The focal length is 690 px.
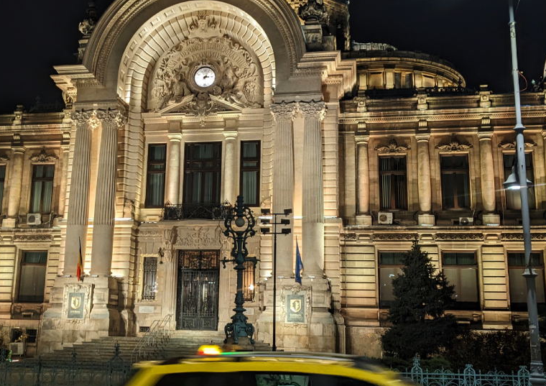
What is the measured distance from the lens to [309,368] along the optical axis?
24.1 ft

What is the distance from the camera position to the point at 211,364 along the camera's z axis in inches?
301

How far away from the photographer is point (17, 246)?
1456 inches

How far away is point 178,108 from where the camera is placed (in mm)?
34822

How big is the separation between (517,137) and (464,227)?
16.8m

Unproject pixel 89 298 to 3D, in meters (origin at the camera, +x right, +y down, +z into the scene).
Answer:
(-8.14, 4.68, 30.65)

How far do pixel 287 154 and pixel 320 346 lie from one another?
844cm

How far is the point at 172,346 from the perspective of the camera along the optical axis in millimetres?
29036

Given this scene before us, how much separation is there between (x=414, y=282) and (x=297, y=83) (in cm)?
1025

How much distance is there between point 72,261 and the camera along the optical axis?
3153 cm

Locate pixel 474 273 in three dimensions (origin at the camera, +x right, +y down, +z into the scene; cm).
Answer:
(943, 375, 3362)

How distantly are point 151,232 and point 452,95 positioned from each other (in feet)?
54.0

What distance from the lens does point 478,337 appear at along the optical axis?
30.3 meters

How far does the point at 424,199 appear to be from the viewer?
34.3m

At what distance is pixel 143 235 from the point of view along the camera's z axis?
33700 mm

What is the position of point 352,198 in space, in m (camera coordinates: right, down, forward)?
(3.90, 0.27, 34.72)

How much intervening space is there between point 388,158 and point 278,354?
92.8 ft

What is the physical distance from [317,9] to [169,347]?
17577 mm
